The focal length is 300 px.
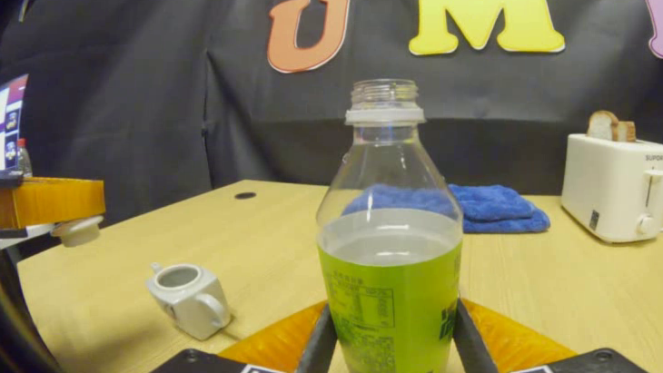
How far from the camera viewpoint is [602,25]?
11.66 inches

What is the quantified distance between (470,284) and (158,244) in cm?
47.5

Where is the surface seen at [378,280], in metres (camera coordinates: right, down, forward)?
(0.015, 0.037, 0.093)

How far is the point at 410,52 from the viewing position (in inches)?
22.99

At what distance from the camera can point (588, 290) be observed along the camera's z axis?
0.190 m

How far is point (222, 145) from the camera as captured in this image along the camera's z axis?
1.023m

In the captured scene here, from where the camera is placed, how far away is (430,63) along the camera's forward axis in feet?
1.834

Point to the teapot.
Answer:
[187,300]

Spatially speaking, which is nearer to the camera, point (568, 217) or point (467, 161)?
point (568, 217)

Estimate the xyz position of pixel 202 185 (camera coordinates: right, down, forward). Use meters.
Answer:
(-0.517, 0.001, 1.072)

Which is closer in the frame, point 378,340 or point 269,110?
point 378,340

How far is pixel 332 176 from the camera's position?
770 millimetres

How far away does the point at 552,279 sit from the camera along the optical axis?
9.15 inches

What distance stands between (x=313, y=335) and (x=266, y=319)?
161mm

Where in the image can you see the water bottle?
[389, 268]

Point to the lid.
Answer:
(76, 230)

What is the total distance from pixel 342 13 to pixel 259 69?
35.6cm

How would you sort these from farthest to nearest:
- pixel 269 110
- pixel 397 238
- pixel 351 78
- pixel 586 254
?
pixel 269 110
pixel 351 78
pixel 586 254
pixel 397 238

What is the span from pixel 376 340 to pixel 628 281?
1.008 feet

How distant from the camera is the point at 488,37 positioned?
0.467 meters

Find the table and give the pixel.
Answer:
(632,304)
